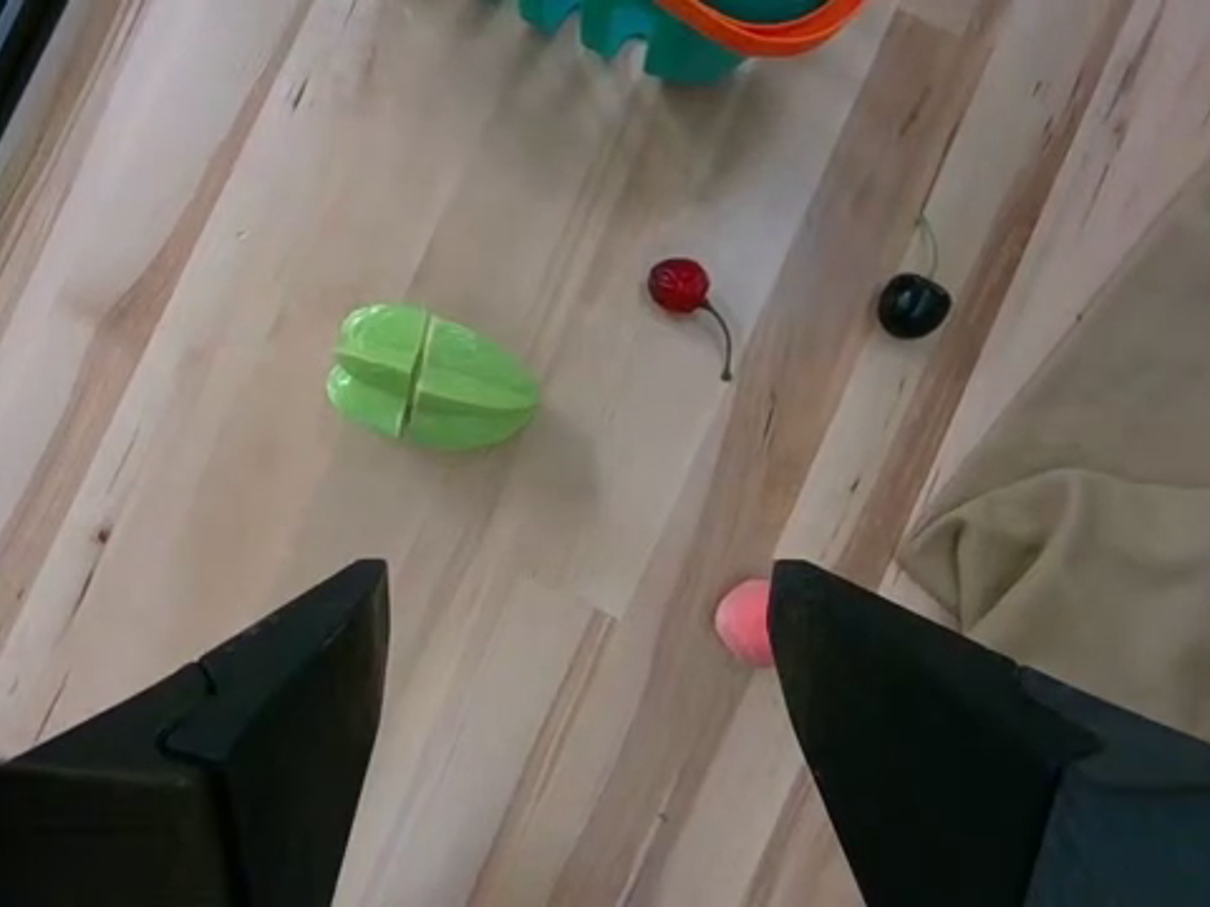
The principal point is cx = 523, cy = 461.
Question: Using the camera axes x right, y down, z forward, what are the x, y, z coordinates of the red cherry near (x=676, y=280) in inches?
Answer: (2.3, -2.7, 12.4)

Question: Output the position of the dark ball relative to the camera: x, y, z in inches, axes x right, y down, z forward.
Answer: (5.9, -2.3, 12.3)

